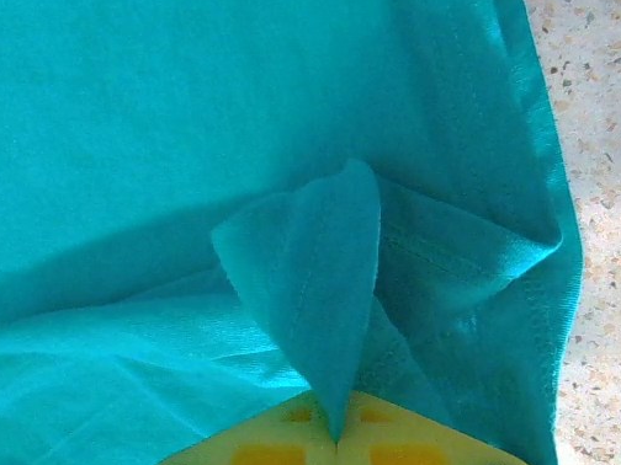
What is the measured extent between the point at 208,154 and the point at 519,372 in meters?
0.112

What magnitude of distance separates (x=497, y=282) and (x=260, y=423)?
0.082 meters

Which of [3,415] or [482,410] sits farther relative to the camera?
[3,415]

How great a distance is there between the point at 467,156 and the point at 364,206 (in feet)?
0.104

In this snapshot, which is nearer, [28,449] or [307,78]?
[307,78]

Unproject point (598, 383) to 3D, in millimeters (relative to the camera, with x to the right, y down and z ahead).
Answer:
(82, 43, 133)

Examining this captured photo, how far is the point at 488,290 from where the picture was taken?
5.19 inches

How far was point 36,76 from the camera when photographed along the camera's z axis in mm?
160

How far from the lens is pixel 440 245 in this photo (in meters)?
0.133

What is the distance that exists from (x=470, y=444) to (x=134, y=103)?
136 millimetres

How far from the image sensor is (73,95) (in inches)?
6.22

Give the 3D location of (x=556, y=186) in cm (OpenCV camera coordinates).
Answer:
(6.6, -1.2, 12.6)

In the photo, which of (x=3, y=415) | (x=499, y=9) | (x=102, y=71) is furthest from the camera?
(x=3, y=415)

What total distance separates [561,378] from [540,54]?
9.0 cm

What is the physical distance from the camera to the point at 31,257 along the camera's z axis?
0.173 metres

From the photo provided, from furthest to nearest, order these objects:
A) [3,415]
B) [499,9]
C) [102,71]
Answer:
[3,415] > [102,71] > [499,9]

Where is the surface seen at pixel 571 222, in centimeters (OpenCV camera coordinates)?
(7.0, -0.3, 12.6)

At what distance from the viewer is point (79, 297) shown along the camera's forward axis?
6.74 inches

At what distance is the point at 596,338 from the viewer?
0.131 m

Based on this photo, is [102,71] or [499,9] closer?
[499,9]

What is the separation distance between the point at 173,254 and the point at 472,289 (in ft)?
0.309

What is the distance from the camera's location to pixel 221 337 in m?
0.151

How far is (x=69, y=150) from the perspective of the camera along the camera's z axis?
162 millimetres
